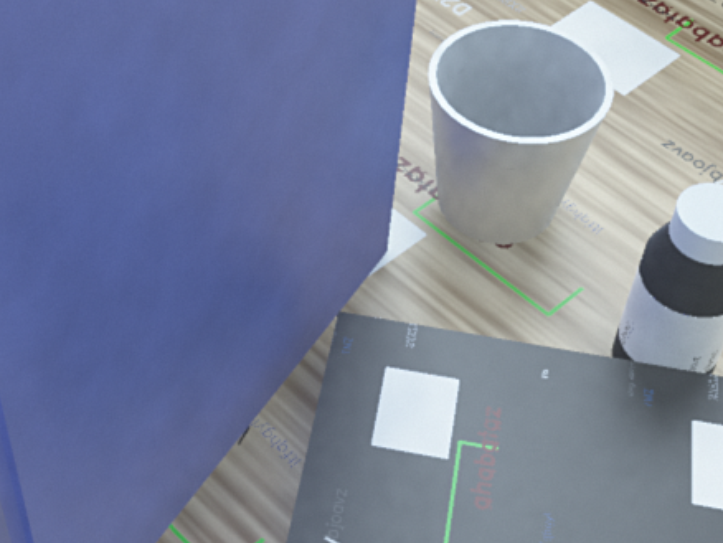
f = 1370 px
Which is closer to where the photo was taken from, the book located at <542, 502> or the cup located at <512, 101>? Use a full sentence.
In the depth comparison of the book located at <542, 502> and the cup located at <512, 101>, the closer one is the book.
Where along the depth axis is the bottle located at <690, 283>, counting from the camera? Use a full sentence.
The scene depth at the bottle located at <690, 283> is 53.4 cm.
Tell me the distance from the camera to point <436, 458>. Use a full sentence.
The scene depth at point <436, 458> is 52.6 cm.
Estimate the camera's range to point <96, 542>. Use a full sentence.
Point <96, 542> has a depth from the camera of 47.0 cm.
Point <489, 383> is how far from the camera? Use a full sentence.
The camera is separated from point <489, 383> by 55.0 cm.
